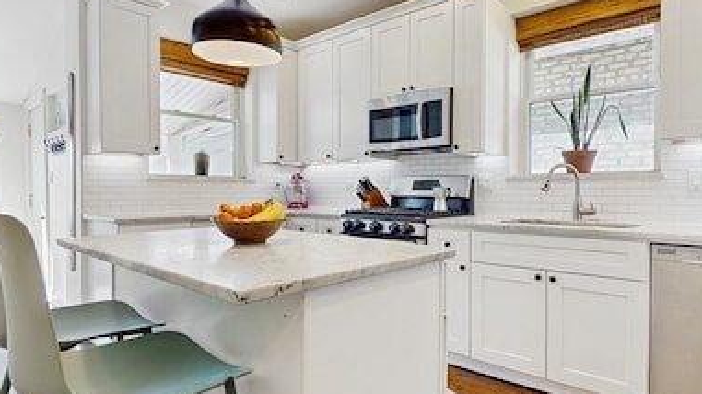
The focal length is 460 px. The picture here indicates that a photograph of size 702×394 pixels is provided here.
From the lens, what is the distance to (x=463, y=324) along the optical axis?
8.84ft

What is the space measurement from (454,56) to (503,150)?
0.74 metres

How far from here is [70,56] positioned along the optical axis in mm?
3403

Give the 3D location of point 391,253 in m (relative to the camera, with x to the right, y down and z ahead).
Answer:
(0.13, 0.17, 1.41)

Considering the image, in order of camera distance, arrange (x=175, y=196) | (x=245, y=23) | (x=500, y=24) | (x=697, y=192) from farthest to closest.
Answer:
(x=175, y=196)
(x=500, y=24)
(x=697, y=192)
(x=245, y=23)

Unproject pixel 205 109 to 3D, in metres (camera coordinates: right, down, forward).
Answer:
(-1.31, -0.80, 4.30)

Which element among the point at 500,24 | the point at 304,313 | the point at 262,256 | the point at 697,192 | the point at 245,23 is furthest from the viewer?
the point at 500,24

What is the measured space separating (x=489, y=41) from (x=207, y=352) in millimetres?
2566

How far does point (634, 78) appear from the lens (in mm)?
2665

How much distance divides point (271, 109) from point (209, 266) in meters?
3.15

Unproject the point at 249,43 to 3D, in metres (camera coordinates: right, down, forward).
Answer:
(-0.40, -0.62, 1.88)

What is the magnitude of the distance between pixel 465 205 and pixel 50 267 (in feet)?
13.7

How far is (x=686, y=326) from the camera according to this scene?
6.22 feet

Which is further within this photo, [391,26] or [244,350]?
[391,26]

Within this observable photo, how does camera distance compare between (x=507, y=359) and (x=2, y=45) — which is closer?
(x=507, y=359)

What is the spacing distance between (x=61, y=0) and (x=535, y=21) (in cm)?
375

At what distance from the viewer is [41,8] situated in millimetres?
4065

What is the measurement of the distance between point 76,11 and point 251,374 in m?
3.20

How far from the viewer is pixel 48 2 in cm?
398

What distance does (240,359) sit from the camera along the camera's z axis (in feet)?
4.24

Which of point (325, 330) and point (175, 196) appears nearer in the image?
point (325, 330)

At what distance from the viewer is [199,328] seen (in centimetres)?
147

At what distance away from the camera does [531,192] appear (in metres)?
3.02
